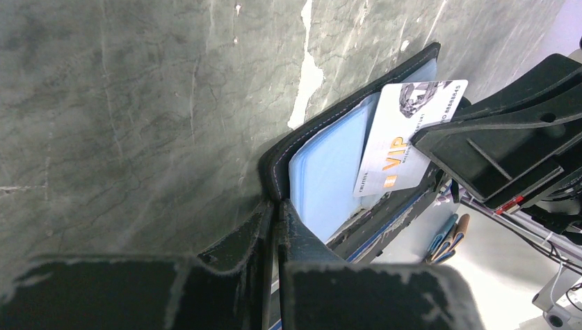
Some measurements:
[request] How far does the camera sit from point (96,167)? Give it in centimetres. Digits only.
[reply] 8.3
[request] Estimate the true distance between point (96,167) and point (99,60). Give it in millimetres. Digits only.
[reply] 29
